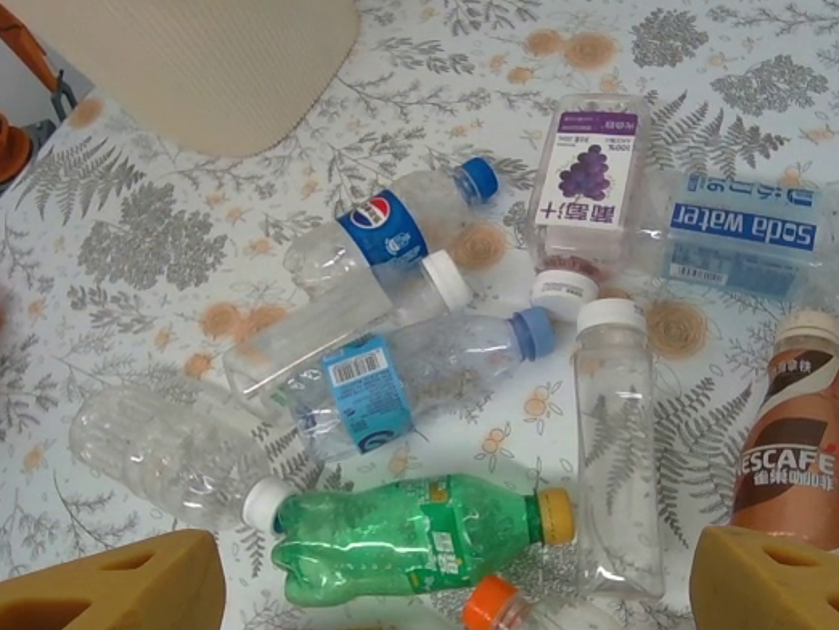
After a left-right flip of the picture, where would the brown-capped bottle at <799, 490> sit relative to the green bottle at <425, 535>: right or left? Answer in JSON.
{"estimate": "left"}
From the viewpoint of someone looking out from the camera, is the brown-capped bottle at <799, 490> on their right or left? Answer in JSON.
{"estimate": "right"}
